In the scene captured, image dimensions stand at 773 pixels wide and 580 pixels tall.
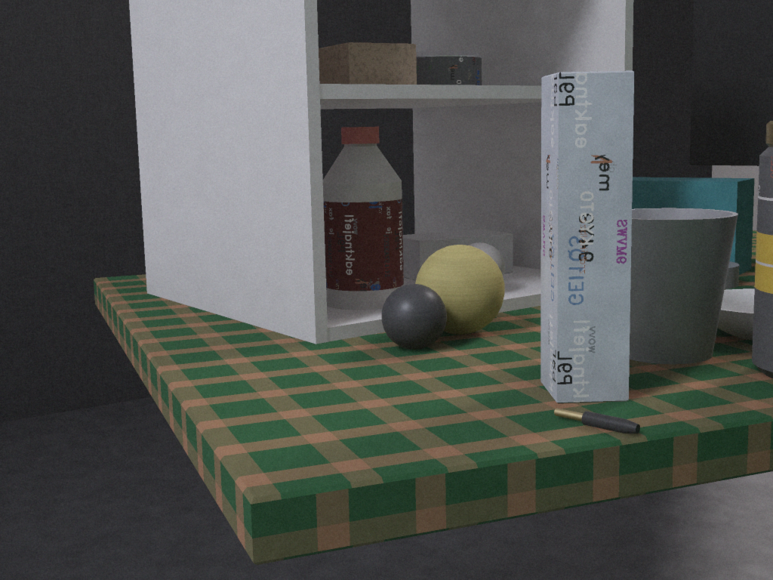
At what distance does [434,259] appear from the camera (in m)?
0.71

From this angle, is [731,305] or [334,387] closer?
[334,387]

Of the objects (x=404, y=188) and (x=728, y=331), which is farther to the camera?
(x=404, y=188)

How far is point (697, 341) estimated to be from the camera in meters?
0.63

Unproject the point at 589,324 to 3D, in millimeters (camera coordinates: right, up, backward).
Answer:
(110, -19, -538)

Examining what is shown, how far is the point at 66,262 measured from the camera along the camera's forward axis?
9.970ft

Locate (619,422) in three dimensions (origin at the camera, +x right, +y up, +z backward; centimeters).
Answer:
(11.4, -6.5, -48.9)

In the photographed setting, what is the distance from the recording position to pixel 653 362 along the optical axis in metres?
0.63

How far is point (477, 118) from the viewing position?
1.03 metres

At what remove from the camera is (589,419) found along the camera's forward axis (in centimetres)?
50.0

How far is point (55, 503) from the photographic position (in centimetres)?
232.5

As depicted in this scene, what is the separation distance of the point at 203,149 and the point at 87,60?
2.37 meters

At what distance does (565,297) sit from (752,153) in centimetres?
69.4

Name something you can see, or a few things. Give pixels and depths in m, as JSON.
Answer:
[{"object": "box", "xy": [368, 63], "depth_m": 0.759}, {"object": "cup", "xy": [678, 282], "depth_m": 0.612}]

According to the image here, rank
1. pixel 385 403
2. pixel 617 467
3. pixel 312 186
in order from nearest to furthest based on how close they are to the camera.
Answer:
pixel 617 467
pixel 385 403
pixel 312 186

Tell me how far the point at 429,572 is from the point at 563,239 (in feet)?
4.93

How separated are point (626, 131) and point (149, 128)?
0.52 meters

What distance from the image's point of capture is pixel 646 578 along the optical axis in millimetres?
1873
